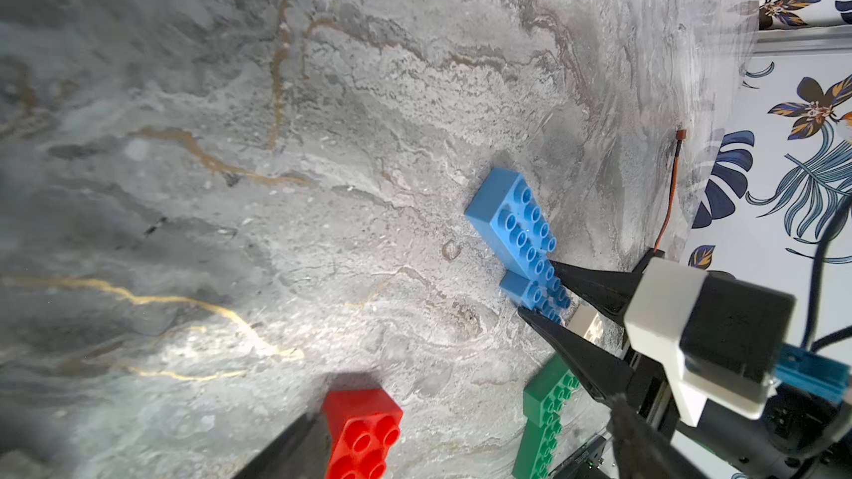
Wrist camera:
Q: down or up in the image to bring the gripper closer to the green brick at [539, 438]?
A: Down
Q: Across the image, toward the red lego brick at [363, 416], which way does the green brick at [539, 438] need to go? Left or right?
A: Left
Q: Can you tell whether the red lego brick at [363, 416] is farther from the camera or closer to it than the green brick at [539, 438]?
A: Closer
